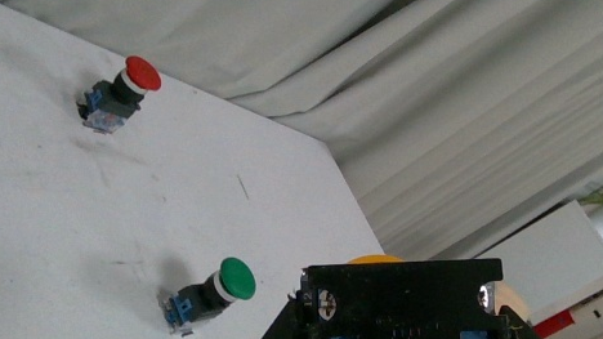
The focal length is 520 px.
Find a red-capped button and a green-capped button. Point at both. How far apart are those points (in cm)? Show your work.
Red-capped button: pixel (142, 71), depth ≈ 47.3 cm
Green-capped button: pixel (236, 276), depth ≈ 43.0 cm
Offset across the image ≈ 20.6 cm
Depth offset = 47.3 - 43.0 = 4.3 cm
Distance = sqrt(offset across the image^2 + depth offset^2) = sqrt(20.6^2 + 4.3^2) = 21.0 cm
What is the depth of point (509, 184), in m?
1.495
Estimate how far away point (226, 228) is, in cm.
58.3
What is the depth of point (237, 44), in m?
0.649
